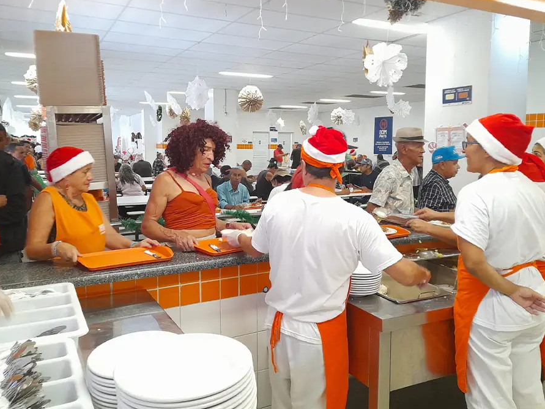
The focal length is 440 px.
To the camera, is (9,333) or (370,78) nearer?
(9,333)

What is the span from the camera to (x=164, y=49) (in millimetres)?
7748

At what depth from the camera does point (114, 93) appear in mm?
14282

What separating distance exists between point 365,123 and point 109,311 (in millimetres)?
19322

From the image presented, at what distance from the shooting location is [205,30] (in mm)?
6485

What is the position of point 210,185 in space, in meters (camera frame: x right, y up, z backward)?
(-0.49, 0.15, -3.42)

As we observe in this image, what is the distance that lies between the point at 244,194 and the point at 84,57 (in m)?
4.29

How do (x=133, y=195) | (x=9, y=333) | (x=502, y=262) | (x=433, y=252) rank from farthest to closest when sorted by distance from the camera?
(x=133, y=195) > (x=433, y=252) > (x=502, y=262) > (x=9, y=333)

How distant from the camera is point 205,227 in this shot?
3.07 meters

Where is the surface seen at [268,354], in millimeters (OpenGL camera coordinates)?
(-19, -749, -2179)

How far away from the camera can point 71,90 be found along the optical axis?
10.3ft

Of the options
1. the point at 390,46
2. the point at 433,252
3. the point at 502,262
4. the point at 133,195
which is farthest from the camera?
the point at 133,195

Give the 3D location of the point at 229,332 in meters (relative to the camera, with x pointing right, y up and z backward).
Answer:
(-0.25, -0.72, -2.46)

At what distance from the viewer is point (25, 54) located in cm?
812

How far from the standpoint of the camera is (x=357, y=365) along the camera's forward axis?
2.34 metres

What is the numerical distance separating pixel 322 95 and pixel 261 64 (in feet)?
19.4

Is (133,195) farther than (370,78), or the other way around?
(133,195)

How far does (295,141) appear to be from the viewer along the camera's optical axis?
23.1 meters

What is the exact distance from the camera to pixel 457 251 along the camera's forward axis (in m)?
3.16

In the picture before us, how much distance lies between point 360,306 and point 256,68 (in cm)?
822

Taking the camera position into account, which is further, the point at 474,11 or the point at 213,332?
the point at 474,11

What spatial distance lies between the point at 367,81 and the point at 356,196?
4025mm

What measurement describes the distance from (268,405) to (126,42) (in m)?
6.49
